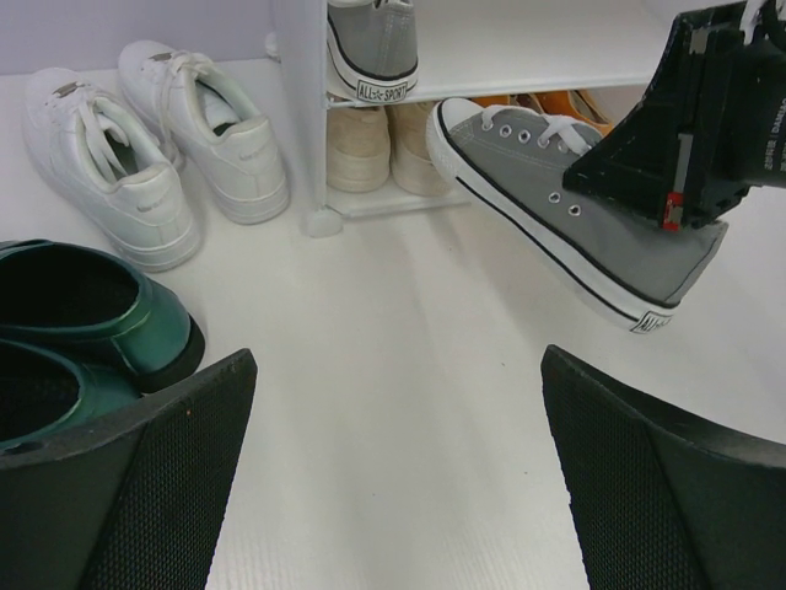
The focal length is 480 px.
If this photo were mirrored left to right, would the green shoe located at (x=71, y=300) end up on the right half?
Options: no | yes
yes
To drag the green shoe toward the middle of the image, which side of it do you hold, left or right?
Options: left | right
right
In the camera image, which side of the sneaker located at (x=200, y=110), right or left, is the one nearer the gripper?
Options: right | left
right
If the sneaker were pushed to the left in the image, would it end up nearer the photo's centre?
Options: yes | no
no
